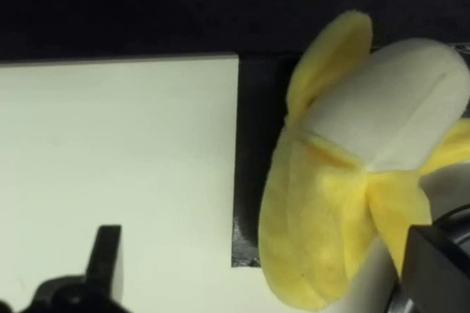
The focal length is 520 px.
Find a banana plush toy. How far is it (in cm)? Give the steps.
Position in the image: (374, 132)
Edges: (263, 272), (447, 46)
Size in pixels = √((447 - 263)² + (272 - 46)²) = 291 px
Real size ≈ 11.0 cm
Distance = focal length × real size / size in pixels = 520 × 11.0 / 291 = 19.7 cm
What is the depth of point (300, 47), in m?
1.003
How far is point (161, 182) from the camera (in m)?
0.263
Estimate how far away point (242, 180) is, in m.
0.263
